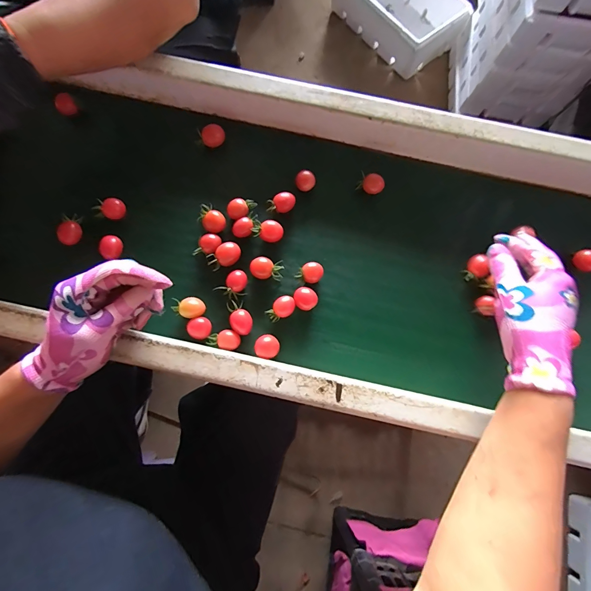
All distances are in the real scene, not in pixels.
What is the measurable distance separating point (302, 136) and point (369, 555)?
2.390 ft

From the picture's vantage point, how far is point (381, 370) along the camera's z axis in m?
0.38

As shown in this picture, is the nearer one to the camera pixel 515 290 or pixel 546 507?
pixel 546 507

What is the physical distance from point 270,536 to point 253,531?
0.39m

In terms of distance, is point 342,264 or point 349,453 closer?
point 342,264

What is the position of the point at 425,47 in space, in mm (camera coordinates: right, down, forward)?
(406, -776, 1025)

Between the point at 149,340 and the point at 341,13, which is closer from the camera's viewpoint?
the point at 149,340

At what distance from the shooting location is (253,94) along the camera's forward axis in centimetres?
40.2

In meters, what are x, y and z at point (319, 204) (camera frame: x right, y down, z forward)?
(0.031, -0.119, 0.428)

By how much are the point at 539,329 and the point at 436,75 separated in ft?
3.93

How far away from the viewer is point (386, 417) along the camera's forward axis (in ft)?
1.07

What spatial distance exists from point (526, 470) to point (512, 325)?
0.12 m

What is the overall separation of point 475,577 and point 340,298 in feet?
0.89

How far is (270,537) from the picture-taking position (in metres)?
0.82

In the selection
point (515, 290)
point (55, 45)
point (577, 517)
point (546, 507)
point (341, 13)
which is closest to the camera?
point (546, 507)

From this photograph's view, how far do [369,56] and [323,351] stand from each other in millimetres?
1206

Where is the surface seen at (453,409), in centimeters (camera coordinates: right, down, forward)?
(15.8, 11.4, 32.8)

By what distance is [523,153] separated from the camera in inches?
15.82

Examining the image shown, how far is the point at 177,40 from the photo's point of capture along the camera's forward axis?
0.58 metres

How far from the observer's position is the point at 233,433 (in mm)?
545

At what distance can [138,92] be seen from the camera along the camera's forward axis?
44.4 cm

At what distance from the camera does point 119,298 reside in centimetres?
27.8

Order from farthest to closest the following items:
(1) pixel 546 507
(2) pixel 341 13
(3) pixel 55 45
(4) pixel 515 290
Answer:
1. (2) pixel 341 13
2. (3) pixel 55 45
3. (4) pixel 515 290
4. (1) pixel 546 507
